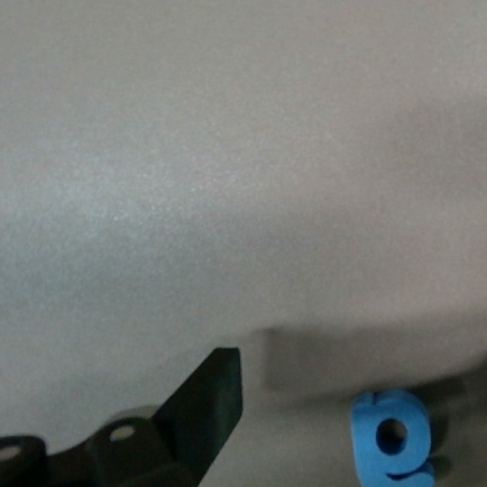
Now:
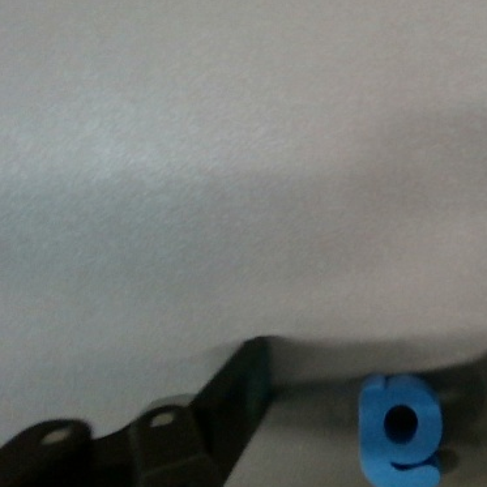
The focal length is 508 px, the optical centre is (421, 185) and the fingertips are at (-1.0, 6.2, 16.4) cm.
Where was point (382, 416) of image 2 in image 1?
[373, 430]
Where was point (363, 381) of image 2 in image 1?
[353, 398]
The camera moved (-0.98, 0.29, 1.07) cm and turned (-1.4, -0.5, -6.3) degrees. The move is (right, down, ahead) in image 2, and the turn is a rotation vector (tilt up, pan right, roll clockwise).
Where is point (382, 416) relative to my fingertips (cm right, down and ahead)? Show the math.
Same point in image 1: (373, 430)
Lens distortion: small
Without the rotation = (373, 430) rotated by (1.4, 0.5, 6.3) degrees = (352, 408)
Disparity in x = 352 − 382 = -30 px
Pixels from centre = 352 − 421 = -69 px
Depth = (focal length × move right − pixels from centre × move ahead) ÷ disparity = (508 × (-0.98) − (-69) × 1.07) ÷ (-30) = (-497.84 − (-73.83)) ÷ (-30) = -424.01 ÷ (-30) = 14.1 cm
Right of the camera = (x − centre x) × depth ÷ focal length = (382 − 421) × 14.1 ÷ 508 = -1.1 cm
Down from the camera = (y − centre y) × depth ÷ focal length = (416 − 185) × 14.1 ÷ 508 = 6.4 cm
From the fingertips = (right, down, depth) − fingertips = (-1.1, 6.4, 14.1) − (-1.0, 6.2, 16.4) = (-0.1, 0.2, -2.3) cm
Is that point where the fingertips would close? yes
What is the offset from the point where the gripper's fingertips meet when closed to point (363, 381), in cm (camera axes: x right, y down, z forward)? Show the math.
Same point in image 1: (353, 398)
Lens distortion: small
Without the rotation = (353, 398) rotated by (1.4, 0.5, 6.3) degrees = (336, 375)
Disparity in x = 336 − 363 = -27 px
Pixels from centre = 336 − 421 = -85 px
Depth = (focal length × move right − pixels from centre × move ahead) ÷ disparity = (508 × (-0.98) − (-85) × 1.07) ÷ (-27) = (-497.84 − (-90.95)) ÷ (-27) = -406.89 ÷ (-27) = 15.1 cm
Right of the camera = (x − centre x) × depth ÷ focal length = (363 − 421) × 15.1 ÷ 508 = -1.7 cm
Down from the camera = (y − centre y) × depth ÷ focal length = (381 − 185) × 15.1 ÷ 508 = 5.8 cm
From the fingertips = (right, down, depth) − fingertips = (-1.7, 5.8, 15.1) − (-1.0, 6.2, 16.4) = (-0.7, -0.4, -1.3) cm
Is that point where the fingertips would close? yes
